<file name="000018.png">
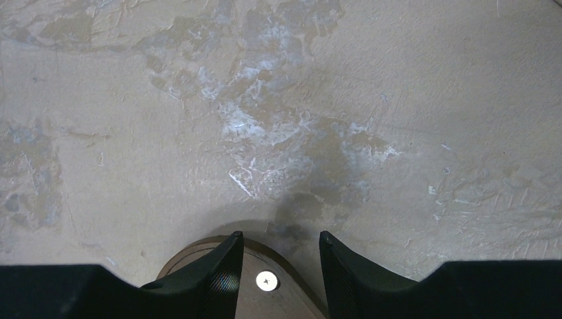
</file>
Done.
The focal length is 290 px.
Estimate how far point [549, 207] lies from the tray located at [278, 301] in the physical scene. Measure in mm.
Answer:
around 158 mm
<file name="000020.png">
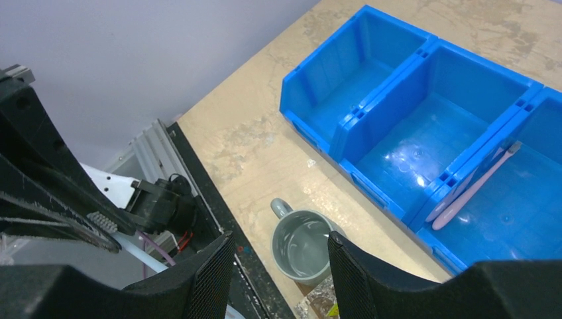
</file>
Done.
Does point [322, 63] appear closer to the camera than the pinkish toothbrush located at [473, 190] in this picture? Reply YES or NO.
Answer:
NO
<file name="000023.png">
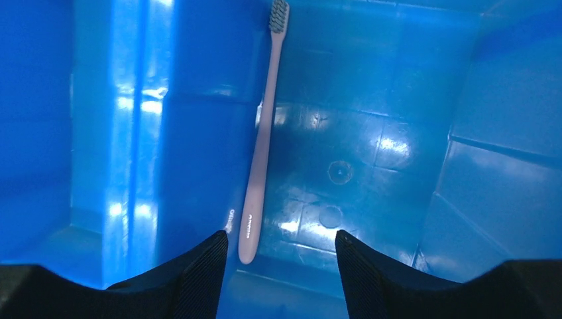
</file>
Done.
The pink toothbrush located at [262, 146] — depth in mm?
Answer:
around 199 mm
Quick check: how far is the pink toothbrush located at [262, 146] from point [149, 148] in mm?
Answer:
around 105 mm
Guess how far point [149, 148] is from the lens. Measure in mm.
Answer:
around 99 mm
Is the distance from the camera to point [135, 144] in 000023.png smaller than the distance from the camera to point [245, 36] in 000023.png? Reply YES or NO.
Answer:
YES
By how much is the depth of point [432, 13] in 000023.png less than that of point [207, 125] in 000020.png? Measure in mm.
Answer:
504 mm
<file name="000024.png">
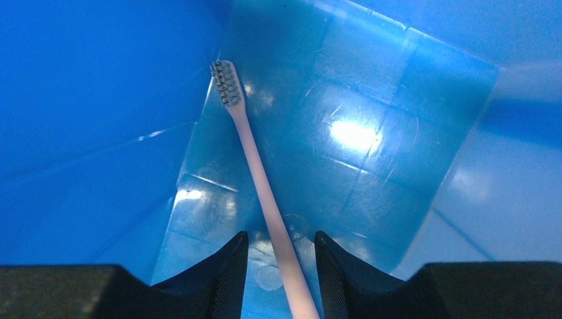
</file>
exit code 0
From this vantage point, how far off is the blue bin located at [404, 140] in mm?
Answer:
around 141 mm
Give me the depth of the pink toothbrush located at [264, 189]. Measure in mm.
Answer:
around 145 mm
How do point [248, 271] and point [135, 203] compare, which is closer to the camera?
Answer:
point [135, 203]
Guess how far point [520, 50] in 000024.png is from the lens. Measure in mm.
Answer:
around 116 mm
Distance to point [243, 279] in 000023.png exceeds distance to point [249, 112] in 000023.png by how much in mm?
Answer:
around 38 mm
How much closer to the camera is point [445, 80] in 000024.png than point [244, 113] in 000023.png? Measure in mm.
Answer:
38 mm
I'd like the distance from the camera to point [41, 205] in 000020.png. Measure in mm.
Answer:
around 178 mm
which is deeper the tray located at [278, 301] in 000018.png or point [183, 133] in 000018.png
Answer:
point [183, 133] in 000018.png
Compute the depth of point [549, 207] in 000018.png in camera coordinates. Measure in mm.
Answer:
around 156 mm
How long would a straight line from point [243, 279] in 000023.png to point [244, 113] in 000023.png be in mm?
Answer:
around 127 mm
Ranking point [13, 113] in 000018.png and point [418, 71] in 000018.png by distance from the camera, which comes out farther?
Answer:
point [13, 113] in 000018.png
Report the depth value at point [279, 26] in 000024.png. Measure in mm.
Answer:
around 129 mm
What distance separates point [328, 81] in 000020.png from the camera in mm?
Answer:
around 566 mm
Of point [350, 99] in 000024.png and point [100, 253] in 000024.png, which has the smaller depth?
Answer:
point [100, 253] in 000024.png
